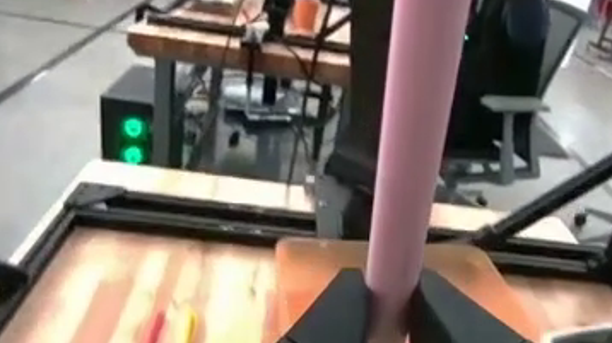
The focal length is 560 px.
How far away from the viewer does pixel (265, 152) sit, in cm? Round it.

267 cm.

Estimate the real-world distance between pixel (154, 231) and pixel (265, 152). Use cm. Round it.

196 cm.

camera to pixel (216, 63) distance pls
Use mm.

1696 mm.

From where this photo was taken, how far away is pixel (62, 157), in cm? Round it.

273 cm.

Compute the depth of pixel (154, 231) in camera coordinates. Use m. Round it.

0.72 m.

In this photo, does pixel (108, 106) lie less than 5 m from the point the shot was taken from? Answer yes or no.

Yes.

